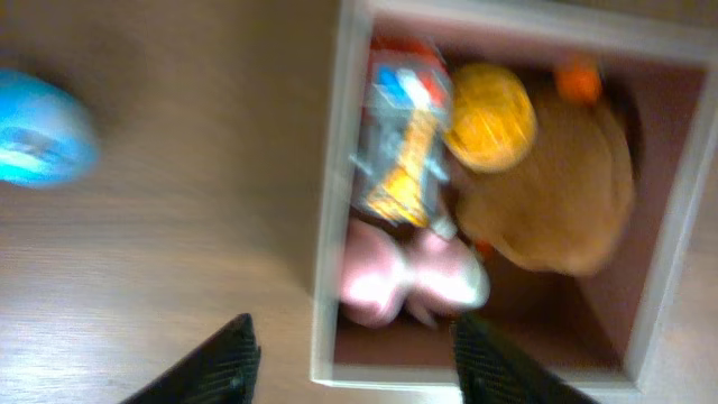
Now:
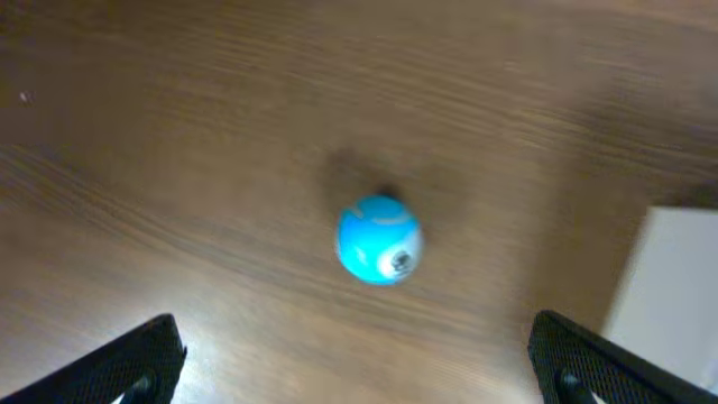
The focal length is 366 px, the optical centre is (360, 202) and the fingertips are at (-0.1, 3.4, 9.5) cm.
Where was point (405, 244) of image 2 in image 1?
[22, 120]
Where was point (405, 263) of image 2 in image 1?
[51, 149]
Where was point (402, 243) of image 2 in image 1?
[15, 118]
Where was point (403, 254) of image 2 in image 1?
[30, 134]
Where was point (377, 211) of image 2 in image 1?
out of view
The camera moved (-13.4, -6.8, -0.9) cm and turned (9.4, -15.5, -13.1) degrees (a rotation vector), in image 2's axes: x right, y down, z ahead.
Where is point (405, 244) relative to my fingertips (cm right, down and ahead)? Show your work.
Match in image 1: (22, 120)
Lens distortion: small
Corrected for the turn = (22, 120) rotated by (-9.4, 15.5, 13.1) degrees = (193, 140)
Disparity in x = 193 - 405 = -212 px
Pixels from centre = 193 - 360 = -167 px
Depth = (focal length * move right - pixels from centre * move ahead) / disparity = (366 * (-13.4) - (-167) * (-0.9)) / (-212) = (-4904.4 - 150.3) / (-212) = -5054.7 / (-212) = 23.8 cm
Right of the camera = (x - centre x) * depth / focal length = (405 - 360) * 23.8 / 366 = 2.9 cm
Down from the camera = (y - centre y) * depth / focal length = (244 - 202) * 23.8 / 366 = 2.7 cm
Offset = (right, down, depth) - fingertips = (2.9, 2.7, 23.8) - (-0.1, 3.4, 9.5) = (3.0, -0.7, 14.3) cm
Between the fingers? no
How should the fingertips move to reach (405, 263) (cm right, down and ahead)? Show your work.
Match in image 1: (51, 149)
Lens distortion: small
Corrected for the turn = (51, 149) rotated by (-9.4, 15.5, 13.1) degrees = (205, 166)
Disparity in x = 205 - 405 = -200 px
Pixels from centre = 205 - 360 = -155 px
Depth = (focal length * move right - pixels from centre * move ahead) / disparity = (366 * (-13.4) - (-155) * (-0.9)) / (-200) = (-4904.4 - 139.5) / (-200) = -5043.9 / (-200) = 25.2 cm
Right of the camera = (x - centre x) * depth / focal length = (405 - 360) * 25.2 / 366 = 3.1 cm
Down from the camera = (y - centre y) * depth / focal length = (263 - 202) * 25.2 / 366 = 4.2 cm
Offset = (right, down, depth) - fingertips = (3.1, 4.2, 25.2) - (-0.1, 3.4, 9.5) = (3.2, 0.8, 15.7) cm
Between the fingers? no
